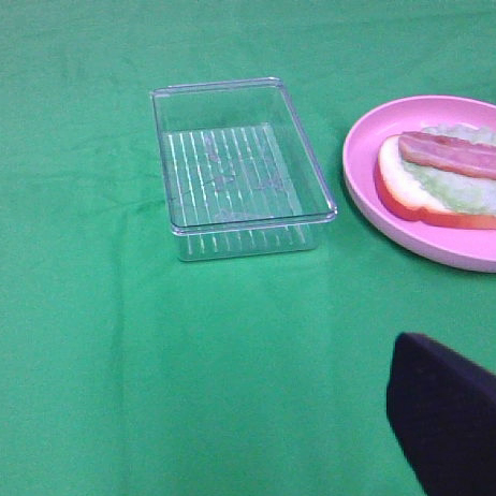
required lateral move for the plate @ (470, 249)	right
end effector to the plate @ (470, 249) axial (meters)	0.308
